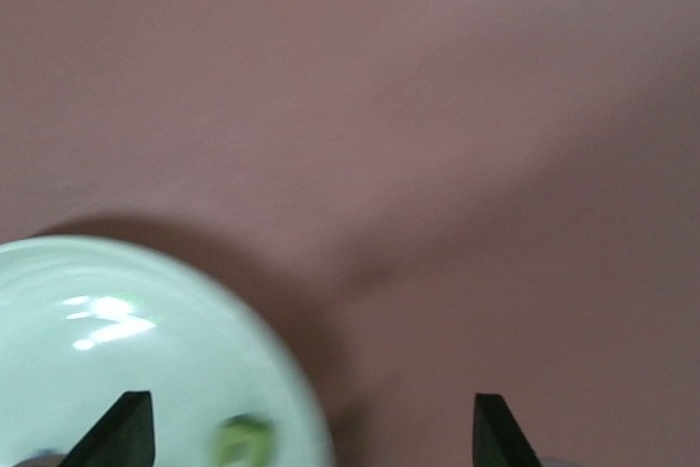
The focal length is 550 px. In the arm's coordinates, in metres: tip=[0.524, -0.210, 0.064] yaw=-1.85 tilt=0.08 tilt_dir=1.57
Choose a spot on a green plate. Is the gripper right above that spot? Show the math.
Green plate: pixel (21, 342)
Going straight down, the gripper lands at: (336, 345)
Error right in the image ~ -0.140 m
Error up in the image ~ 0.002 m
Image right, in the arm's axes = (cos(yaw), sin(yaw)) = (cos(-1.85), sin(-1.85)) = (-0.276, -0.961)
Image up, in the arm's axes = (-sin(yaw), cos(yaw)) = (0.961, -0.276)
Move = error right * image right + error up * image up = -0.140 * (-0.276, -0.961) + 0.002 * (0.961, -0.276) = (0.041, 0.134) m
Goal = tip + move = (0.524, -0.210) + (0.041, 0.134) = (0.565, -0.076) m
Distance to move = sqrt(0.041**2 + 0.134**2) = 0.140 m
Lined up (within 0.02 m)? 0.140 >= 0.02, so no
